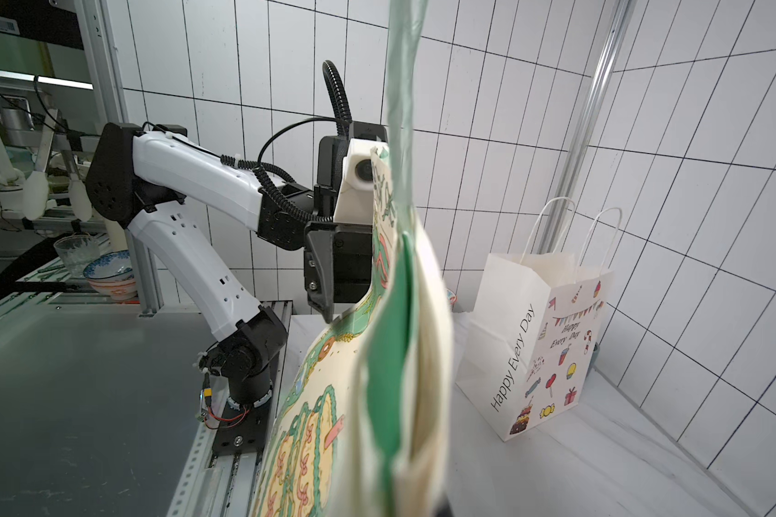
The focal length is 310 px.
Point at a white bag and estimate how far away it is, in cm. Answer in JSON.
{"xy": [538, 314], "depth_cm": 44.8}
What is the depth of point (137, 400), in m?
0.489
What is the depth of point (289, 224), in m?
0.368
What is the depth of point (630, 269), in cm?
68.5
